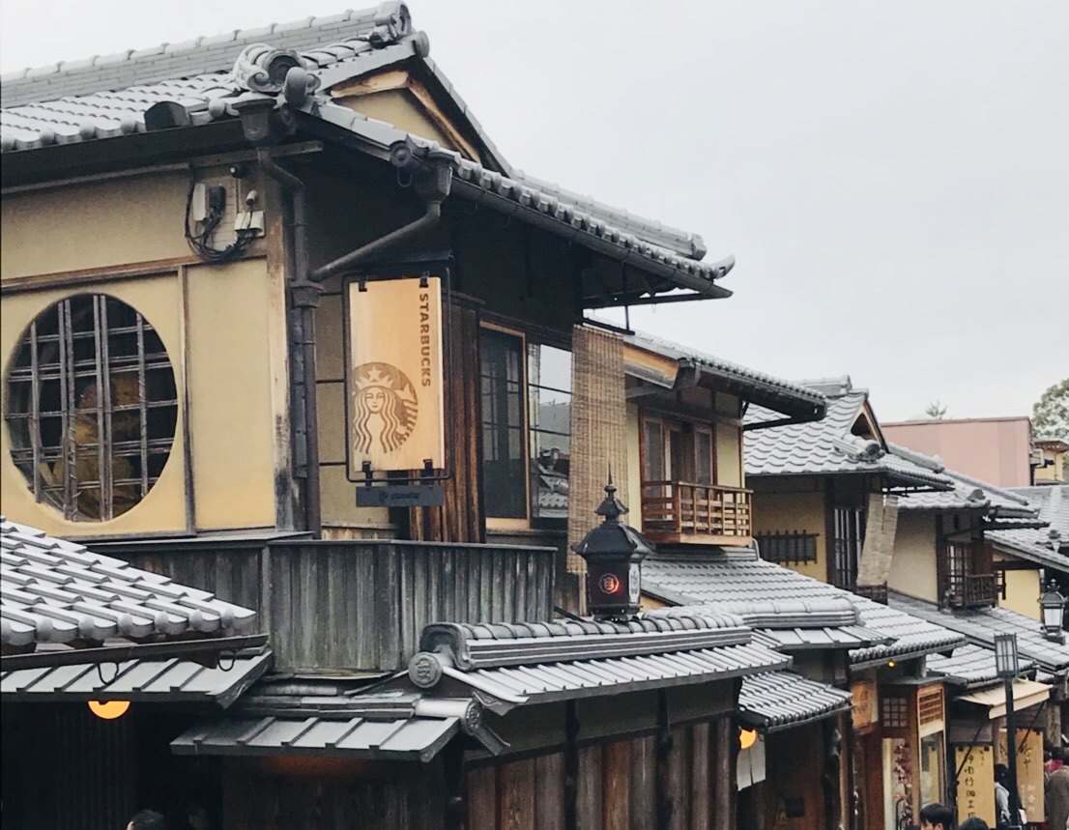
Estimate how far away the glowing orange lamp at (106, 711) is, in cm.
1132.0
